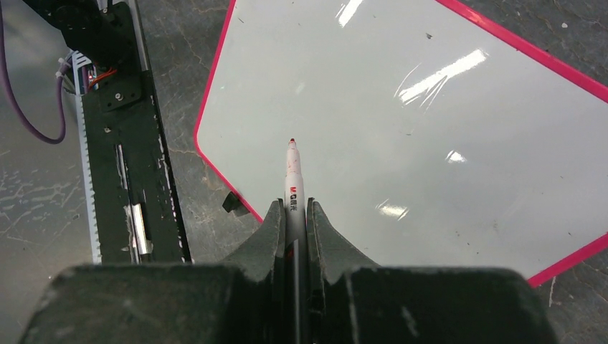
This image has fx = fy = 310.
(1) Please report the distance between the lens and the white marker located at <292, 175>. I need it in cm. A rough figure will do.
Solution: 16 cm
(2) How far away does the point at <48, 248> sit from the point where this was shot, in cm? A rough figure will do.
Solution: 43 cm
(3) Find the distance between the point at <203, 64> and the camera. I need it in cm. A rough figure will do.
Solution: 47 cm
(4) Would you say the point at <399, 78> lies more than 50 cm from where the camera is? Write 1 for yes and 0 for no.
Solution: 0
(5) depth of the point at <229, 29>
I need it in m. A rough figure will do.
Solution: 0.32 m
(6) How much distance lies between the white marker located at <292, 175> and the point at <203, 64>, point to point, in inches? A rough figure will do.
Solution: 15 in
